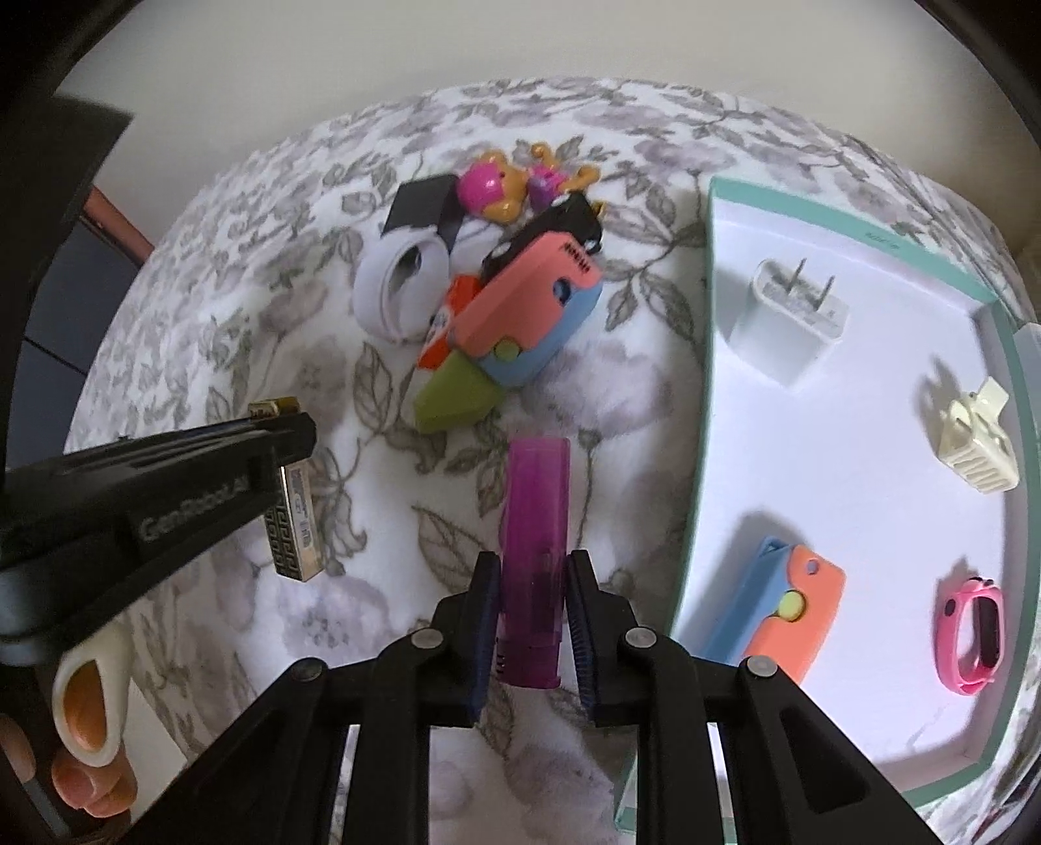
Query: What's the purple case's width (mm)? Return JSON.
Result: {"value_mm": 19}
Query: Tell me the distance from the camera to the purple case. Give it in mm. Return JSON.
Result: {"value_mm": 121}
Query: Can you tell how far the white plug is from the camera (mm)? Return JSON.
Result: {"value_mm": 115}
